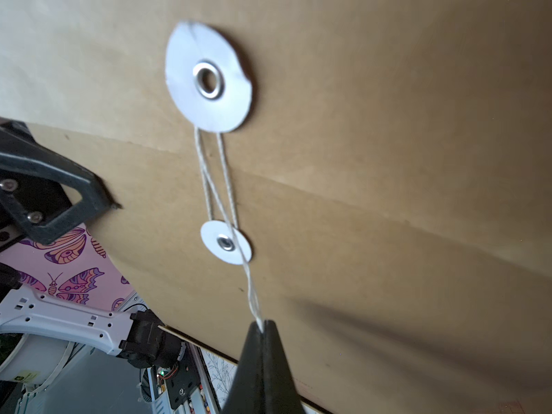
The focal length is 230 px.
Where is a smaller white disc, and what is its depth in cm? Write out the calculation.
Pixel: (217, 240)
Endpoints: (200, 228), (251, 257)
Size in pixels = sqrt((251 - 200)**2 + (257 - 228)**2) = 59 px
Real size ~ 2.4 cm
Distance = focal length * real size / size in pixels = 230 * 2.4 / 59 = 9.4 cm
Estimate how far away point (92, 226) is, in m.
0.15
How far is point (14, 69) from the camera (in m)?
0.08
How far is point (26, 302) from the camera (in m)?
0.38
